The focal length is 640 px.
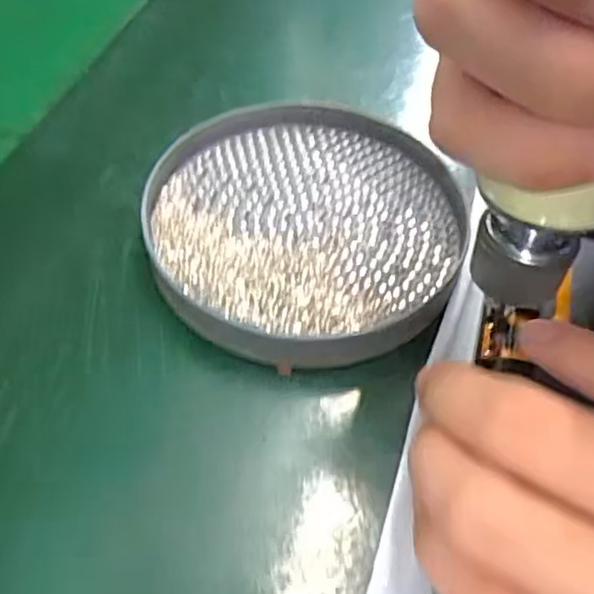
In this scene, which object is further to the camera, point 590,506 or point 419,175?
point 419,175

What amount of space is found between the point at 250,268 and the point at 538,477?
0.124 m

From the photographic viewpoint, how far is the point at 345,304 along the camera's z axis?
0.698ft

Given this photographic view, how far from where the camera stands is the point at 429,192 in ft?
0.823

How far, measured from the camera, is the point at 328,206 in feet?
0.800

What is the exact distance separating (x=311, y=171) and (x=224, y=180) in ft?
0.114

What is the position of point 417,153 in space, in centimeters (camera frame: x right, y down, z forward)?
(4.9, -5.9, 25.8)

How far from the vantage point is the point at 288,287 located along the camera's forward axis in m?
0.216

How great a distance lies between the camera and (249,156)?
261 millimetres

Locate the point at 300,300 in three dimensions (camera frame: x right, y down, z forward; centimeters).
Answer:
(0.1, 0.1, 21.3)

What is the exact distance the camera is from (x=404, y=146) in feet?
0.853

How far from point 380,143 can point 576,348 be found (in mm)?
128

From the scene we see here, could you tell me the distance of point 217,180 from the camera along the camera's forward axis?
9.88 inches

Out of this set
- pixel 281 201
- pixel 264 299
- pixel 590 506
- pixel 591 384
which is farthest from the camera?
pixel 281 201

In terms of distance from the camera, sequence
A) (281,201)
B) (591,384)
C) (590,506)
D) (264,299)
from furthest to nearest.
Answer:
(281,201) → (264,299) → (591,384) → (590,506)

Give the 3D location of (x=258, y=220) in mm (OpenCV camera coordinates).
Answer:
(-14, -29, 239)

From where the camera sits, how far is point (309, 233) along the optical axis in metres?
0.235

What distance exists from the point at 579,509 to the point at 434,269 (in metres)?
0.121

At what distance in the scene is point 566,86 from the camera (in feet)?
0.374

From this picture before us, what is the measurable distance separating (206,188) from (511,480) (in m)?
0.165

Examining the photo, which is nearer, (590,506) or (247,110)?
(590,506)

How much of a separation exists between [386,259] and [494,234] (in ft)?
0.215

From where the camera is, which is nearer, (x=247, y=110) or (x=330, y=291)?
(x=330, y=291)
